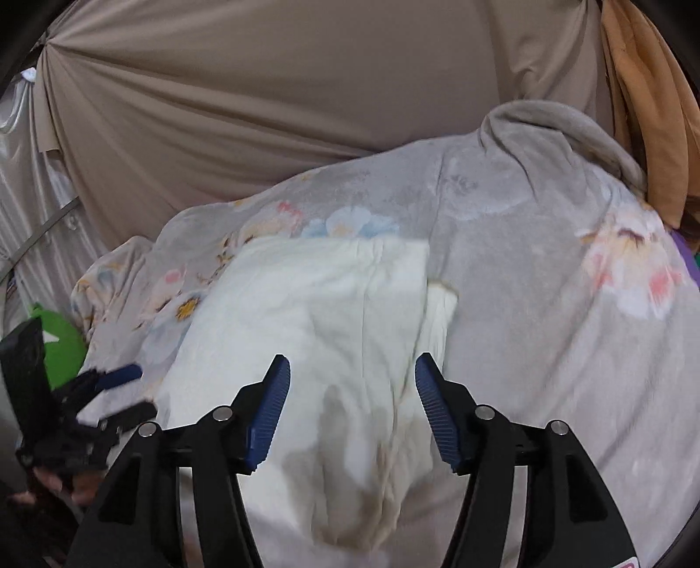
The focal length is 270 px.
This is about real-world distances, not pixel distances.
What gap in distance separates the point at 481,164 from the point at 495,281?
24.9 centimetres

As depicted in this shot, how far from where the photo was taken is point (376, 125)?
0.51 metres

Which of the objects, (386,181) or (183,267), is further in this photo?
(183,267)

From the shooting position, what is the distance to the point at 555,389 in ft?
0.50

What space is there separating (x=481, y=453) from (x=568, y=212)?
0.36 meters

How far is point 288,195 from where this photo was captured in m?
0.55

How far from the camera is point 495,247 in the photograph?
27.3cm

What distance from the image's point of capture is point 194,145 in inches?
20.95

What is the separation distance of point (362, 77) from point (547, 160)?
378 millimetres

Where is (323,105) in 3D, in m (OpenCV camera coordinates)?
(-0.059, -0.389, 0.471)

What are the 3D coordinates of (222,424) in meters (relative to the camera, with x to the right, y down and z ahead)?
(-0.038, 0.039, 0.065)

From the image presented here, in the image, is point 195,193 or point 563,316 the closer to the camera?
point 563,316

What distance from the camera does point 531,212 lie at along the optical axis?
0.29 meters

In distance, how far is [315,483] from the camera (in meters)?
0.13

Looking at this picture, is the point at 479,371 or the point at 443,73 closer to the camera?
the point at 479,371

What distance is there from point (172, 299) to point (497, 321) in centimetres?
60.5

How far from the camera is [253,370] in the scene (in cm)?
18.3

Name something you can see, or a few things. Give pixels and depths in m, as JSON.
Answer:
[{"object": "blanket", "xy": [547, 284], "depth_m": 0.214}]
